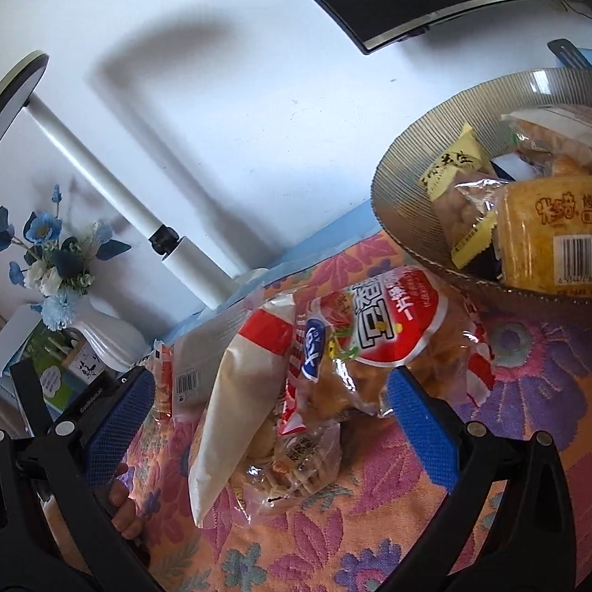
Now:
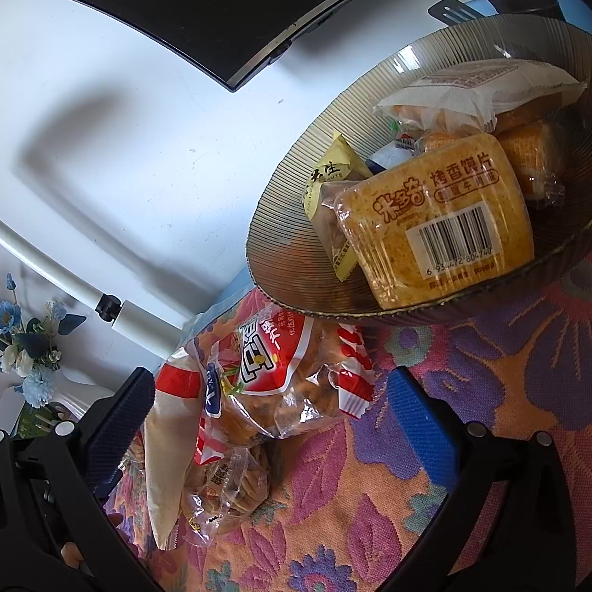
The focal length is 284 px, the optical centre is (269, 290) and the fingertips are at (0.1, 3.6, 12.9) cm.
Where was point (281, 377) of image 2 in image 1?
[404, 350]
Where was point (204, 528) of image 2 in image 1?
[249, 506]
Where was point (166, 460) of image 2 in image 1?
[234, 423]
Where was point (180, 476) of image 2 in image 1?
[243, 444]
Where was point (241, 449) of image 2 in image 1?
[335, 424]
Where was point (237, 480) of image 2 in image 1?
[314, 458]
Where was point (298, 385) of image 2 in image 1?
[421, 362]
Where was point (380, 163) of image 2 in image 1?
[504, 168]
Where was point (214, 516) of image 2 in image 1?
[276, 496]
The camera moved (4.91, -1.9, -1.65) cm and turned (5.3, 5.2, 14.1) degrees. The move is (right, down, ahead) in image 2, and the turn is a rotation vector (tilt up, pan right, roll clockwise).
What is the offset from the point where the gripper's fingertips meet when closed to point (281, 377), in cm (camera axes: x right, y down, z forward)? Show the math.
Match in image 1: (404, 350)
Lens distortion: too large to triangulate
Depth ≈ 13.1 cm
Right of the camera ≈ 0.6 cm
Down from the camera ≈ 4.2 cm
Offset = (right, down, depth) - fingertips = (0.6, 4.2, 13.1) - (0.1, 3.6, 12.9) = (0.5, 0.6, 0.2) cm
Between the fingers? yes
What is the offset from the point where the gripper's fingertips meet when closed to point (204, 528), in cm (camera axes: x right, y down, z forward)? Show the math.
Match in image 1: (249, 506)
Lens distortion: too large to triangulate
Depth ≈ 12.0 cm
Right of the camera ≈ -3.9 cm
Down from the camera ≈ 14.1 cm
Offset = (right, down, depth) - fingertips = (-3.9, 14.1, 12.0) - (0.1, 3.6, 12.9) = (-4.0, 10.5, -0.9) cm
Between the fingers? no
